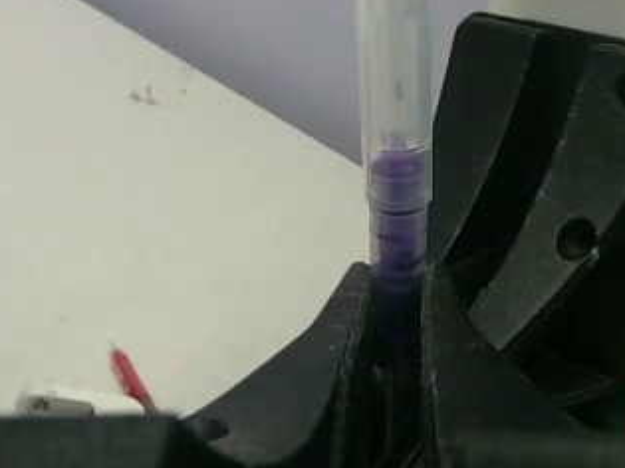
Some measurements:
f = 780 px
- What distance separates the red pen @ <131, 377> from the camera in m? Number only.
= 0.491
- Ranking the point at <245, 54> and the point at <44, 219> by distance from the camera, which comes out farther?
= point at <245, 54>
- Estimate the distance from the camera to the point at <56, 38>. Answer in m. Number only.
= 0.782
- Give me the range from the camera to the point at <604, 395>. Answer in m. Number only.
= 0.170
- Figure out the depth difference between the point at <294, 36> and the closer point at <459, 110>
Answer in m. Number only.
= 0.644
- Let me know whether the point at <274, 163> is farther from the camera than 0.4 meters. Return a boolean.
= True
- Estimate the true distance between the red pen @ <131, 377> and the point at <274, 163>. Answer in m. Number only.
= 0.299
